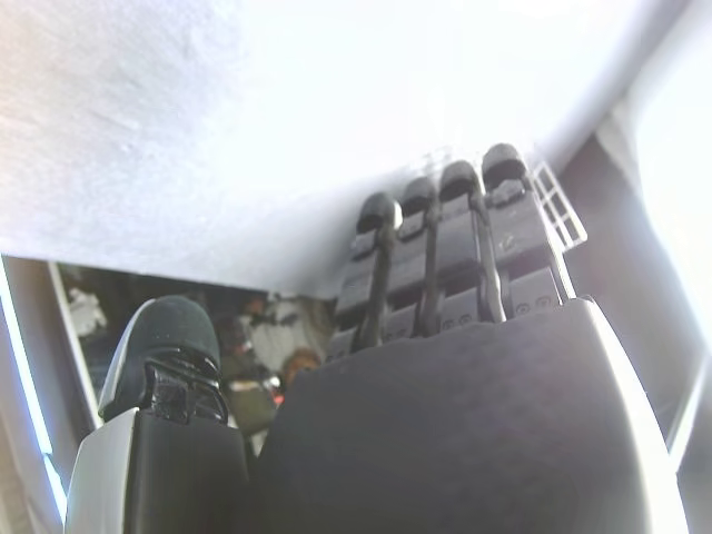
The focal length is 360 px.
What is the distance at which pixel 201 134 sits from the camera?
24.9cm

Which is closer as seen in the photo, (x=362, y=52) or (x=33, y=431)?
(x=362, y=52)

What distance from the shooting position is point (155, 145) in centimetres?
23.9

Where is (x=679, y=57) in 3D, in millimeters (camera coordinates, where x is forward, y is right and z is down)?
(395, 331, -251)

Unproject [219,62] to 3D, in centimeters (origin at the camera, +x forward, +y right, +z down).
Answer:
(20.3, -9.0, -12.4)

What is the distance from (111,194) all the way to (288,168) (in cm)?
13.8

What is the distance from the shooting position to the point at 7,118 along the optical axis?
0.17 meters

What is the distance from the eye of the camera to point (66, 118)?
0.626 feet

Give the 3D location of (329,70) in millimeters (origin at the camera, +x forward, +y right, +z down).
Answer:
(247, -34, -144)

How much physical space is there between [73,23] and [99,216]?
167mm

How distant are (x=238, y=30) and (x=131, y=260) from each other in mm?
270

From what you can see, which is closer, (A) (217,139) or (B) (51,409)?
(A) (217,139)

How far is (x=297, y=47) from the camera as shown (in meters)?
0.22

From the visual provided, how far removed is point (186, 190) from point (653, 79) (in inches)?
21.35

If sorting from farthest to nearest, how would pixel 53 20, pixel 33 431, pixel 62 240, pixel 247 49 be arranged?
pixel 33 431 > pixel 62 240 > pixel 247 49 > pixel 53 20

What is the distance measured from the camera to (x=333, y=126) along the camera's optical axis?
1.007 ft

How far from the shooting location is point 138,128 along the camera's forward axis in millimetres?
220

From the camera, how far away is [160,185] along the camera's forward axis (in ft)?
0.92

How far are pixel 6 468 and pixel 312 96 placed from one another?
537 mm

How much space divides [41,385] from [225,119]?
0.53 meters

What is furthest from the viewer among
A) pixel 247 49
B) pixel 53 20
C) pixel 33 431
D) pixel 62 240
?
pixel 33 431

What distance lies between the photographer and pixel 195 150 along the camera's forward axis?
0.26m

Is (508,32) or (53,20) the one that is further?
(508,32)
